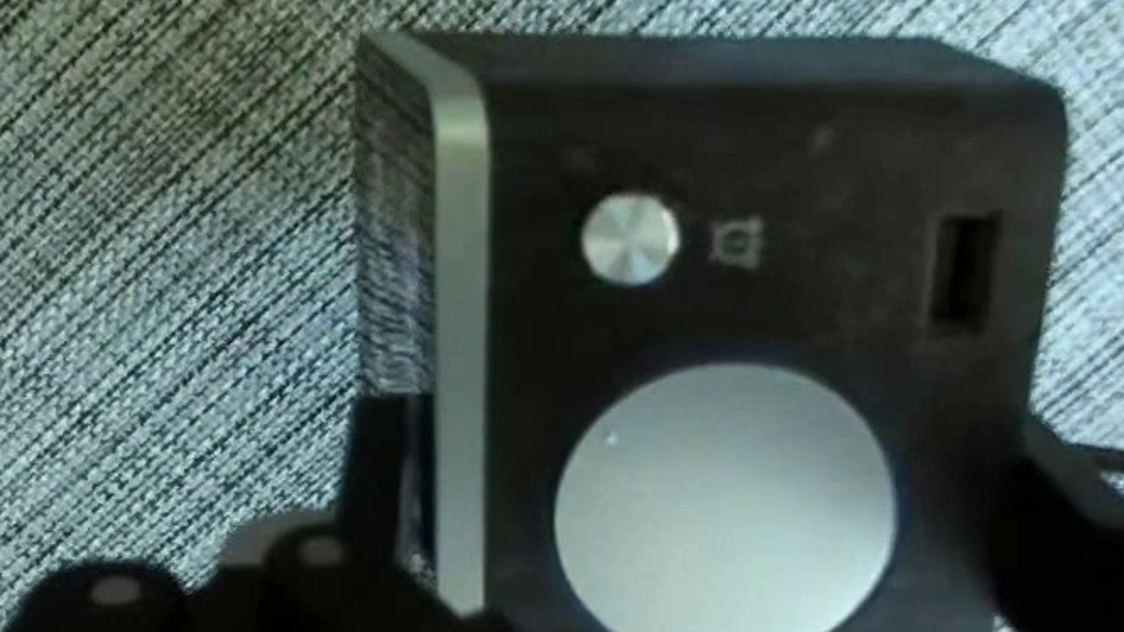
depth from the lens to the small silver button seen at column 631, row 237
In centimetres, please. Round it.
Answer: 14 cm
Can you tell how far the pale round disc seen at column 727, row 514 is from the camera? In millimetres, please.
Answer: 144 mm
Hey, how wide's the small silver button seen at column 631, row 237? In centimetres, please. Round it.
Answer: 1 cm
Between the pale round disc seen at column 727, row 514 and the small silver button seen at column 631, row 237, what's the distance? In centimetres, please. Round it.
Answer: 4 cm
